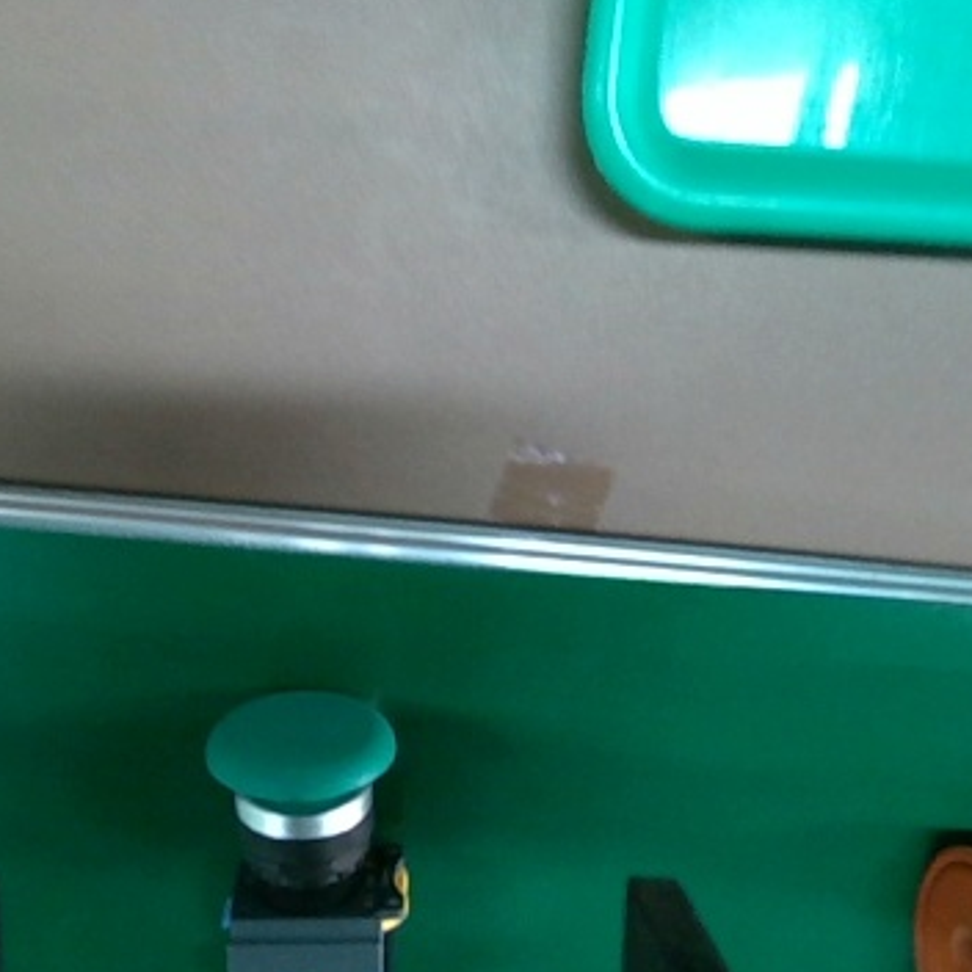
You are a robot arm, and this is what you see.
Operator: What's the green-capped button located at (x=302, y=752)'s width?
Robot: 3.9 cm.
Operator: If I'm looking through this camera, how far away is the green-capped button located at (x=302, y=752)?
Robot: 22.4 cm.
